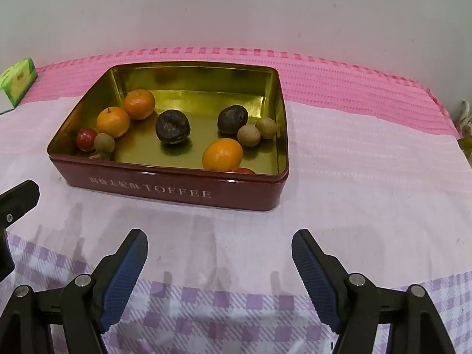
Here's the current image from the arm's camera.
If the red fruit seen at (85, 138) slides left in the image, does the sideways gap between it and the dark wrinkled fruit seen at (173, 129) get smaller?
No
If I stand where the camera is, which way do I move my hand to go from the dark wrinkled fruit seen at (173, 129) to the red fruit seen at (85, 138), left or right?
Left
